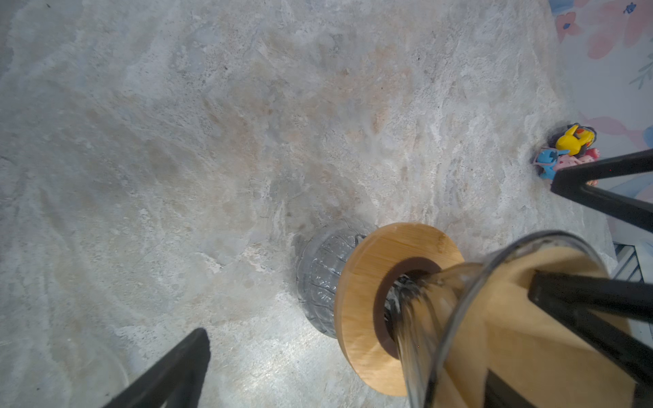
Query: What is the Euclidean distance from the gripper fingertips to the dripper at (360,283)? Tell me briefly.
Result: Roughly 1.8 inches.
